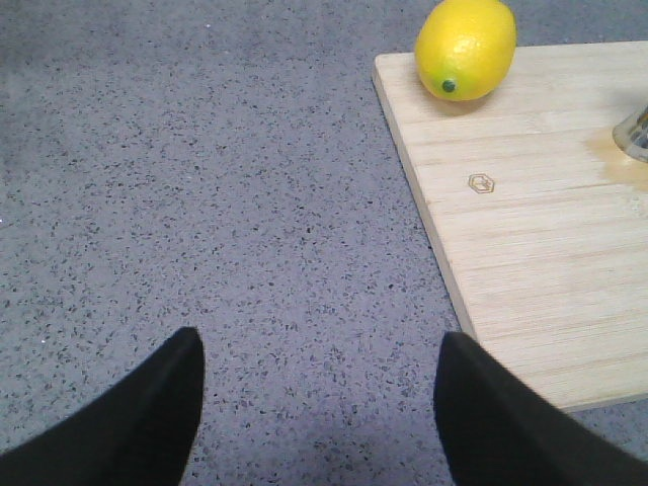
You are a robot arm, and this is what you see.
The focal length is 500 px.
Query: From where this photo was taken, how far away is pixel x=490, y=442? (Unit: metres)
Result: approximately 0.087 m
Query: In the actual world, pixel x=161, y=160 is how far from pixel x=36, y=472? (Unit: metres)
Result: approximately 0.297 m
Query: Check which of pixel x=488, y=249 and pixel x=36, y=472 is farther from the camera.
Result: pixel x=488, y=249
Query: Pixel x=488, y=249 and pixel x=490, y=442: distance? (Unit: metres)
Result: approximately 0.218 m
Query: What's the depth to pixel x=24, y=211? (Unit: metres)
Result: approximately 0.309 m
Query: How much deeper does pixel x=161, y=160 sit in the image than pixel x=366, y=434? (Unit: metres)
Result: approximately 0.093 m
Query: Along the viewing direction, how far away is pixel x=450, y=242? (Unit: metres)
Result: approximately 0.294 m
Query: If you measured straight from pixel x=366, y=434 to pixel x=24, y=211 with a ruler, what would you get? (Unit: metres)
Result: approximately 0.240 m
